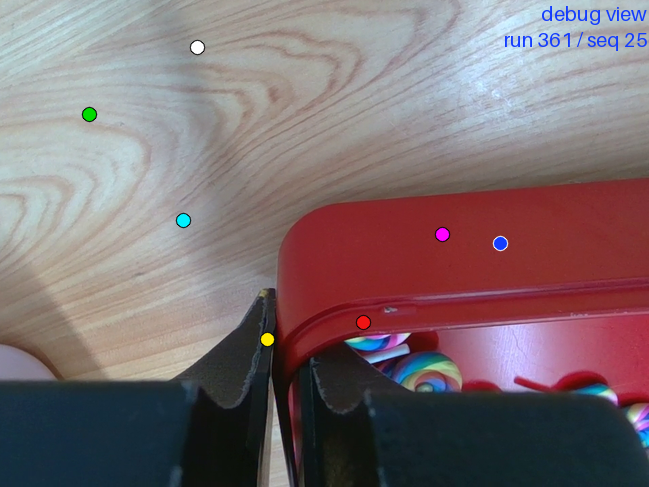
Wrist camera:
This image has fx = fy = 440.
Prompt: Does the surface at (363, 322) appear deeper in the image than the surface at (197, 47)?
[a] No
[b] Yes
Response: a

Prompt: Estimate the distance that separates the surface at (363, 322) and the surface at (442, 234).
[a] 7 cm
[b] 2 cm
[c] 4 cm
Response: c

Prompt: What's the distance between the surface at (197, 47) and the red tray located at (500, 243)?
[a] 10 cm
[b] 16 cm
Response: a

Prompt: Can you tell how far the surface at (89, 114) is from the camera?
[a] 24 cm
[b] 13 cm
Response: b

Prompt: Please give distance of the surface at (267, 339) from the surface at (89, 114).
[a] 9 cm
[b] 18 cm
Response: a

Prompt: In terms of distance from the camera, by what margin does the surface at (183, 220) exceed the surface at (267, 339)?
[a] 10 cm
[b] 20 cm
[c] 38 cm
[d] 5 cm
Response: d

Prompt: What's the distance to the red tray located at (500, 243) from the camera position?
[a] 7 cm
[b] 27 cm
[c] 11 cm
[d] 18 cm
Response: c

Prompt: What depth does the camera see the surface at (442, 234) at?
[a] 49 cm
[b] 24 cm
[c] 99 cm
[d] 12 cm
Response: d

